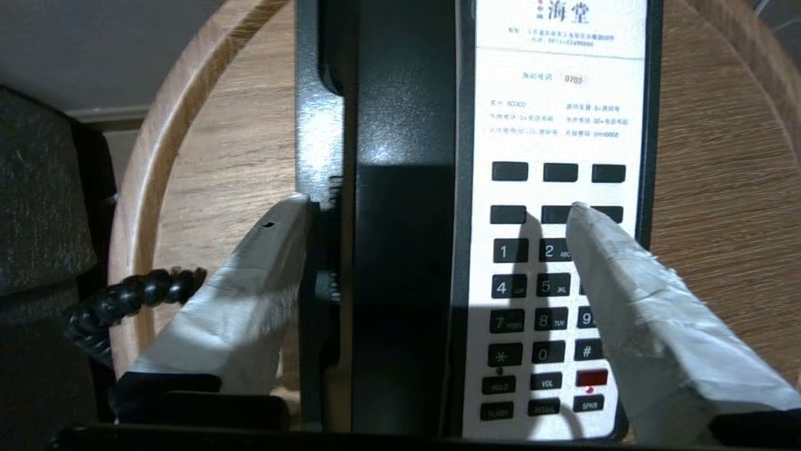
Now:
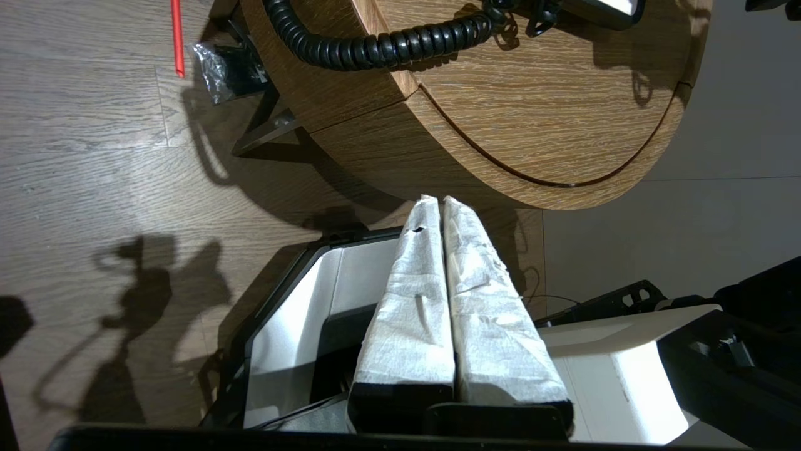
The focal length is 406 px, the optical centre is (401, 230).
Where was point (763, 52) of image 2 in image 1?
out of view
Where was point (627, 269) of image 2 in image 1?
out of view
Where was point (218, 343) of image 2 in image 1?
out of view
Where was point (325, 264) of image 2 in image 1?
out of view
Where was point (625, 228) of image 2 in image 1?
out of view
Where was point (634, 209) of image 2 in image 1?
out of view
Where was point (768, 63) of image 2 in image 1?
out of view
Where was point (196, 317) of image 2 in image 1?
out of view
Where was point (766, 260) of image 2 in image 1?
out of view
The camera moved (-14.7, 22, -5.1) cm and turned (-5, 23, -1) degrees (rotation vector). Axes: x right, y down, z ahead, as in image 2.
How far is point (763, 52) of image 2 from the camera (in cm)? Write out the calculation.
Match in image 1: out of view, so can't triangulate
Depth ≈ 68.7 cm
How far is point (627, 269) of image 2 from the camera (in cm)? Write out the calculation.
Match in image 1: out of view, so can't triangulate
Depth ≈ 95.4 cm
